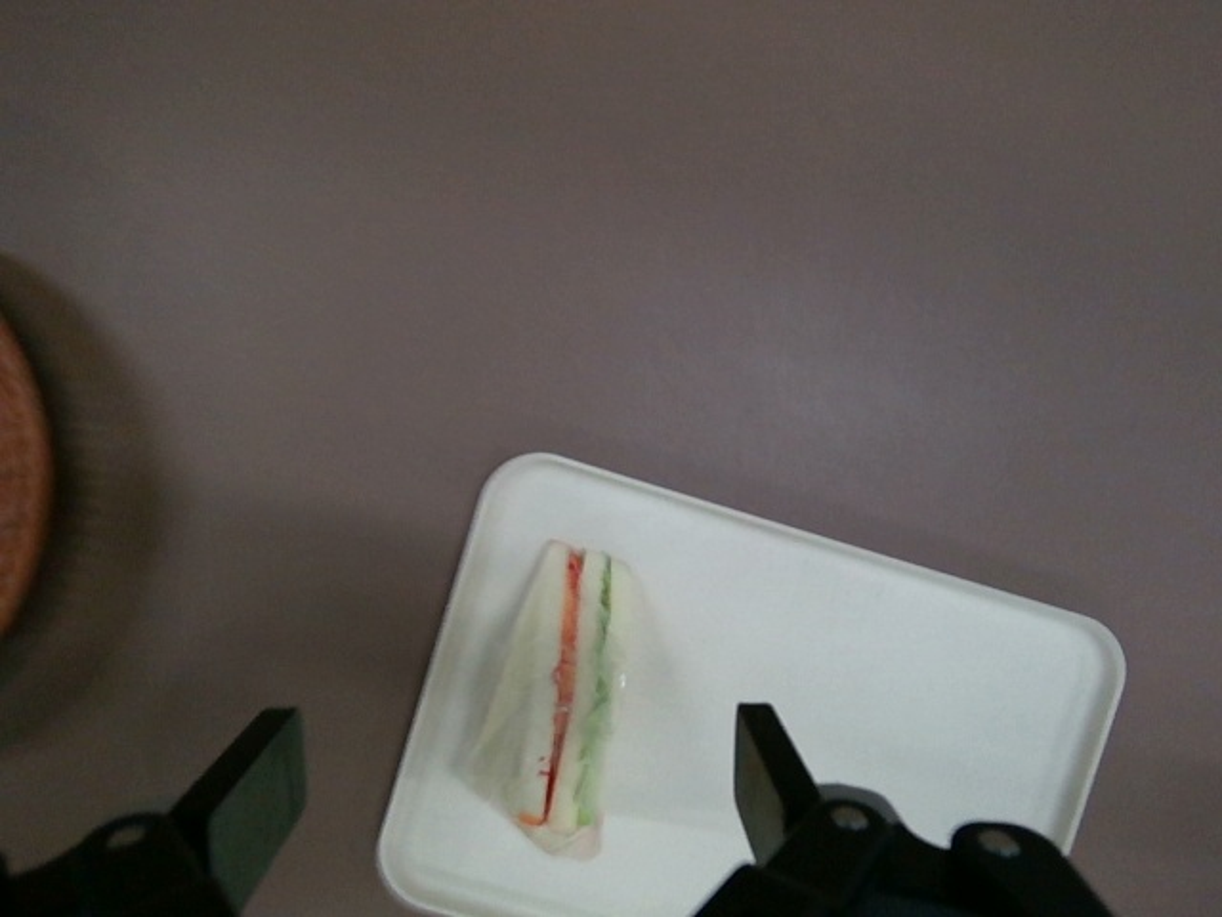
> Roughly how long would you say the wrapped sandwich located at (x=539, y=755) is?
about 6.5 inches
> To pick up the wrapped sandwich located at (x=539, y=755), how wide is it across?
about 2.7 inches
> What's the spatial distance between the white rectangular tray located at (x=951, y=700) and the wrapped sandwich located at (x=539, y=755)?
about 9.4 inches
